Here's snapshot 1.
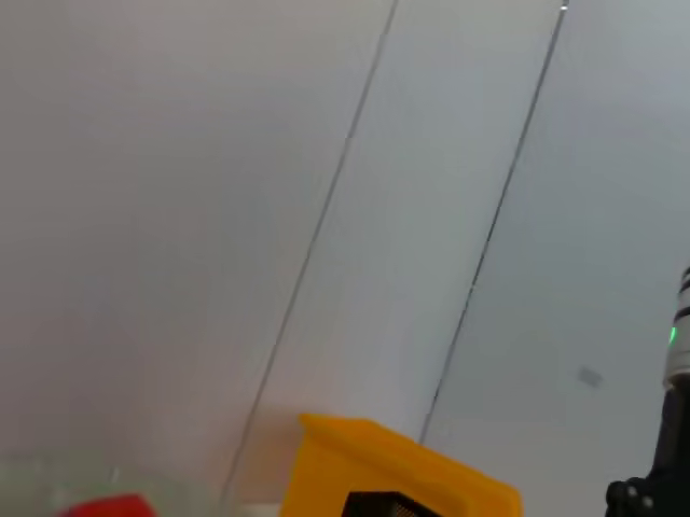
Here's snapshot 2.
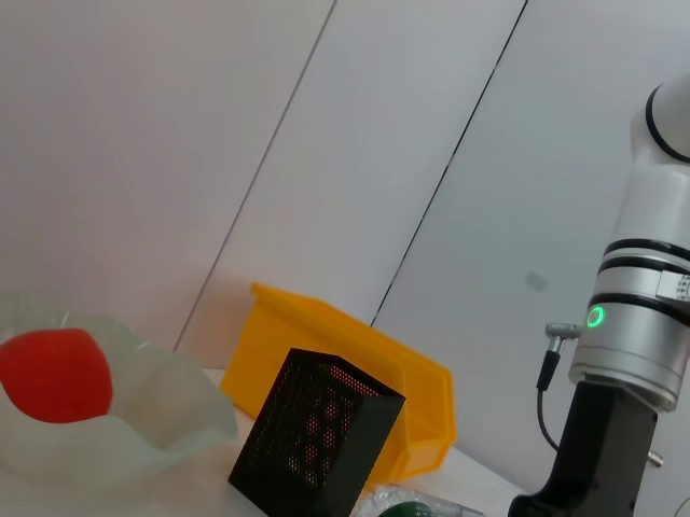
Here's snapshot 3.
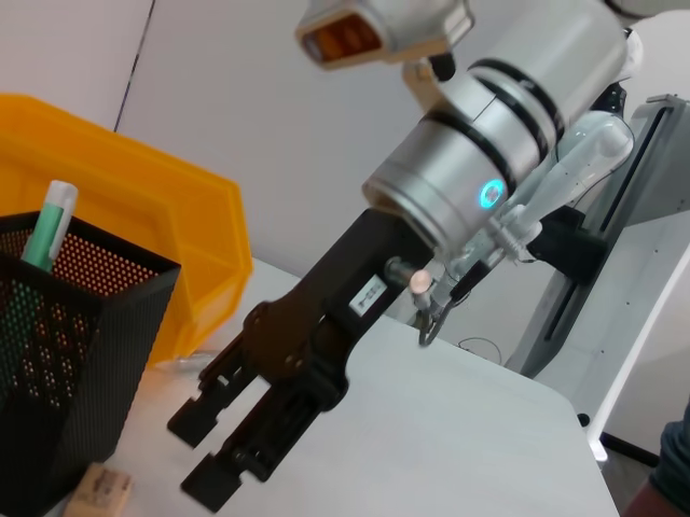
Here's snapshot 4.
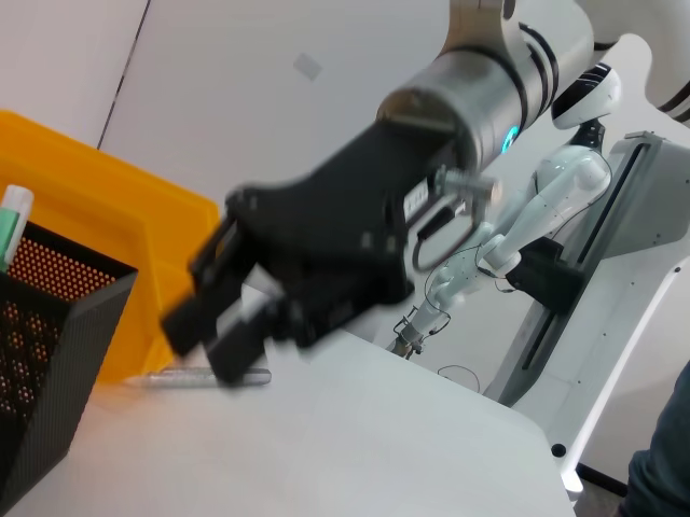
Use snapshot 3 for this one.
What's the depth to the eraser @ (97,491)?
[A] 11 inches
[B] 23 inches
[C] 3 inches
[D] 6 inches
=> A
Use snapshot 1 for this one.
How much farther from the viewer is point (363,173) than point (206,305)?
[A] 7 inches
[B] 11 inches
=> A
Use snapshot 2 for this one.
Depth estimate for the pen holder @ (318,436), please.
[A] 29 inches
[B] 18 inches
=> B
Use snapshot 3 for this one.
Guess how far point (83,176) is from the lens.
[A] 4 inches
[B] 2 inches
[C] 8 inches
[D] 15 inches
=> D
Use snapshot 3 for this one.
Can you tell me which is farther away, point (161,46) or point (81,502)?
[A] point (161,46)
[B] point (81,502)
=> A
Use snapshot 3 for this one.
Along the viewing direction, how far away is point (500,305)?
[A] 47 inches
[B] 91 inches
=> B
